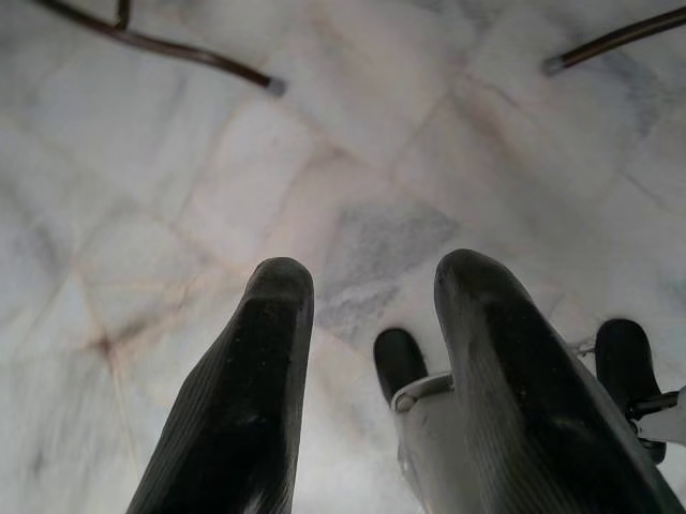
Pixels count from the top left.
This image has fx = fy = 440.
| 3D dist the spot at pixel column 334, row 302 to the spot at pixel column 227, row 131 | 13 inches |
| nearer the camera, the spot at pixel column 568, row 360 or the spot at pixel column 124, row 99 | the spot at pixel column 568, row 360 |
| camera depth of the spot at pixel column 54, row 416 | 28 inches |
